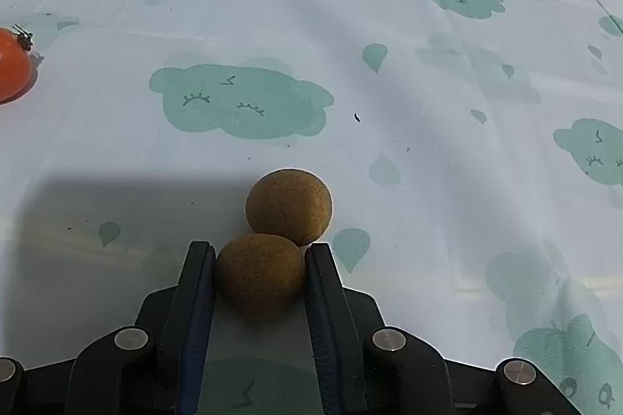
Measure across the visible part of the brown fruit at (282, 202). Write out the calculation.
True span: about 2.5 cm
Opposite edges: (249, 192), (330, 217)
Span in the image = sqrt((330 - 249)^2 + (217 - 192)^2) = 85 px
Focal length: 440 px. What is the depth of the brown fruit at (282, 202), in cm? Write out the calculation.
Distance = focal length * true span / span in the image = 440 * 2.5 / 85 = 12.9 cm
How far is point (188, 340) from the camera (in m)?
0.081
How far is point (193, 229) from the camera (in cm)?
13.7
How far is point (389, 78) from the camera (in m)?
0.184
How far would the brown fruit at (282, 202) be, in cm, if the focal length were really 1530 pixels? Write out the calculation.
Distance = focal length * true span / span in the image = 1530 * 2.5 / 85 = 45.0 cm
